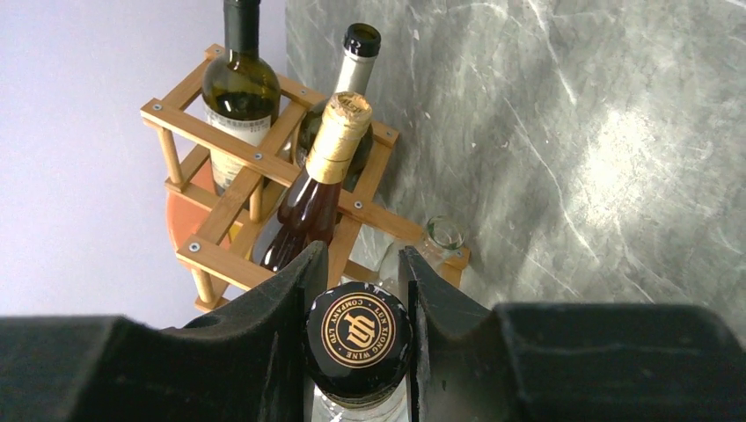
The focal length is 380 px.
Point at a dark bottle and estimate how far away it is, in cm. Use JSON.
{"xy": [358, 330], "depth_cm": 9.8}
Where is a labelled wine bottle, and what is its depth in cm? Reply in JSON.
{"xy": [239, 79], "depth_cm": 34.1}
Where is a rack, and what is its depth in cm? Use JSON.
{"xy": [221, 267], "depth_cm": 29.6}
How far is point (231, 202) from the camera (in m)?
0.329
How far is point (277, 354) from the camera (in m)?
0.079
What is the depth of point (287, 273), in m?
0.110
